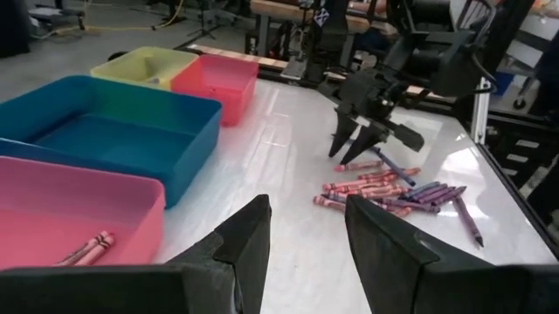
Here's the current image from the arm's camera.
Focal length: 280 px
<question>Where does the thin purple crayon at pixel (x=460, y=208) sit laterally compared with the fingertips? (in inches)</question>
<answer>9.8 in to the right</answer>
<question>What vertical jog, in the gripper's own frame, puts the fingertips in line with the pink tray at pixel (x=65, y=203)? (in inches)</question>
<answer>3.8 in down</answer>
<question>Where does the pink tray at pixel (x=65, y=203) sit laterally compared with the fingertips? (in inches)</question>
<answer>9.8 in to the left</answer>
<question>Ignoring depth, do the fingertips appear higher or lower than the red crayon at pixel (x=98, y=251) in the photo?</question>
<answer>higher</answer>
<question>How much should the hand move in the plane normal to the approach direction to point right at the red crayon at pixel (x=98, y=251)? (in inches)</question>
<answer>7.6 in to the left and 4.9 in down</answer>
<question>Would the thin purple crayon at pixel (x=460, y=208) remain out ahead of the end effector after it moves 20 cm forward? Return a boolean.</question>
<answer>true</answer>
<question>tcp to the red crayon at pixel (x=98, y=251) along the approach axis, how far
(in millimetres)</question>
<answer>~132 mm</answer>
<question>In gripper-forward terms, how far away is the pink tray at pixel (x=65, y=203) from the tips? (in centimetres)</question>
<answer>~17.7 cm</answer>
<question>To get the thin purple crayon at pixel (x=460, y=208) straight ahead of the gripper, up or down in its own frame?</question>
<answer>down</answer>
